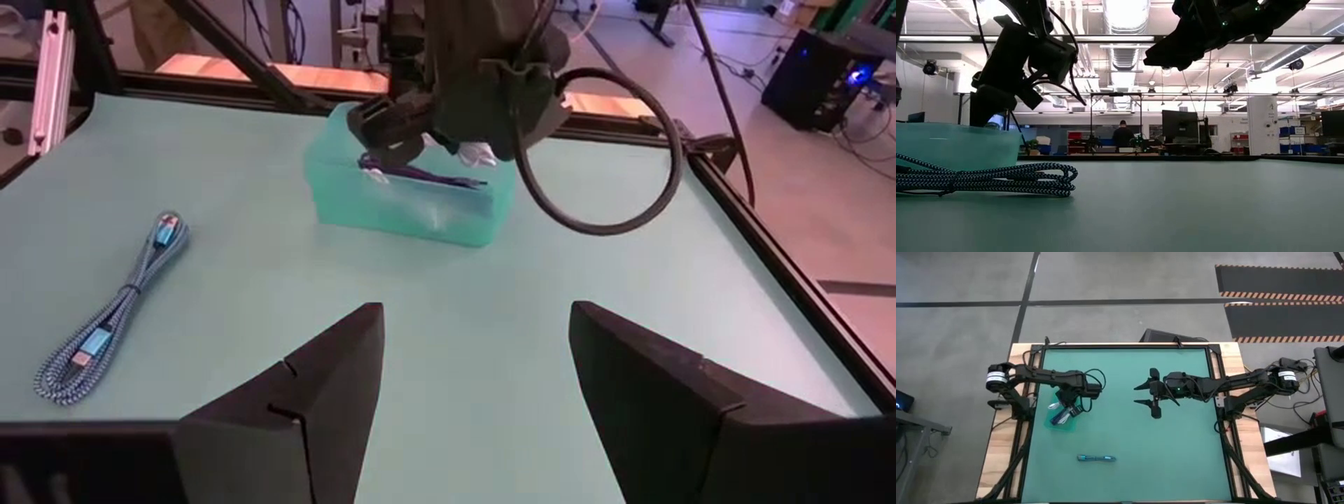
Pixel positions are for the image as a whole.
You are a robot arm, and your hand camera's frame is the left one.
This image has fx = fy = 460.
**How far do I need to slide sideways to line up with the tub at (407, 197)? [m] Leave out the unit. Use signs: + is right.**
-0.044

**Tool tip moves 0.2 m along its heading. Still short of the tub at (407, 197) afterwards? Return a boolean.**
true

